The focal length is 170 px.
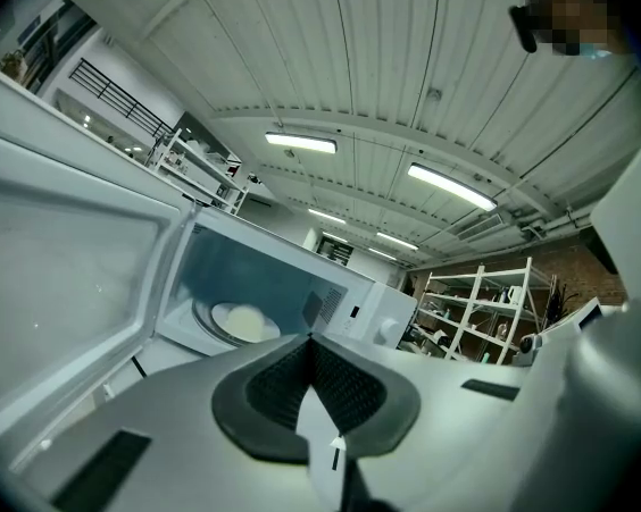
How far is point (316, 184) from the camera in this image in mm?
3873

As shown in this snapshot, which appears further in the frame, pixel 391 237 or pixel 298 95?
pixel 391 237

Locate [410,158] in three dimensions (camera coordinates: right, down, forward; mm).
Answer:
(1310, -1382, 2123)

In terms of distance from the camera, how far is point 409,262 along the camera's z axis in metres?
4.53

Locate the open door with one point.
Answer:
(44,280)

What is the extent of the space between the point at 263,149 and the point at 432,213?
3928mm

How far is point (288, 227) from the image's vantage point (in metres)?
4.70

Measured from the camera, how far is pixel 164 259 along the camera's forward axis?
0.599ft

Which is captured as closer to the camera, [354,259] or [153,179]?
[153,179]

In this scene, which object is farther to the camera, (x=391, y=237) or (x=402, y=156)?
(x=391, y=237)

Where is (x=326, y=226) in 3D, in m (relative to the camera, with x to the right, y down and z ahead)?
(0.185, -0.853, 4.908)

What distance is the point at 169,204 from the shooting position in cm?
15.3

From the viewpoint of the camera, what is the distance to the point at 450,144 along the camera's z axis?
1.52 meters

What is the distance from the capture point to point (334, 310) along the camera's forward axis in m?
0.31

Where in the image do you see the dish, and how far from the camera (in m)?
(243, 321), 0.305 m

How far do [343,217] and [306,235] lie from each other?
117.6 centimetres

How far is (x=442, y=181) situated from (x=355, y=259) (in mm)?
3300

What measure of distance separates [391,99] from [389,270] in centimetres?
408.0

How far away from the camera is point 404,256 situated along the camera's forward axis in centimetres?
455.7
